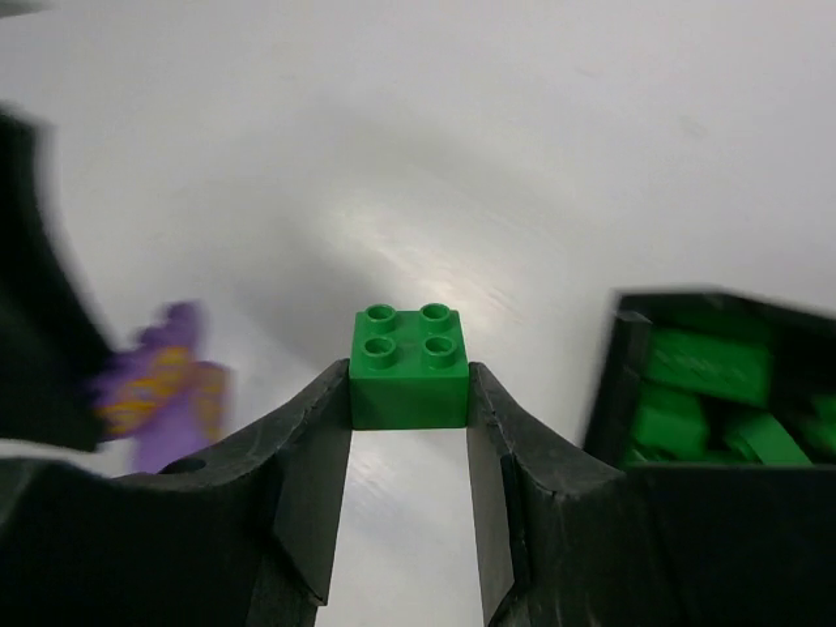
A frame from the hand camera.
Edge to edge, how wide is the green two-by-two lego near (406, 366)? A rough figure will do.
about 3 centimeters
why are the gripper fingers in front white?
They aren't white, the gripper fingers are black.
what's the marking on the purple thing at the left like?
It has blurry yellow-orange patches on the purple.
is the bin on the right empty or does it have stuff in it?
Has stuff in it
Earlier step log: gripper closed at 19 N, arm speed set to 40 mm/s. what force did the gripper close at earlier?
19 N
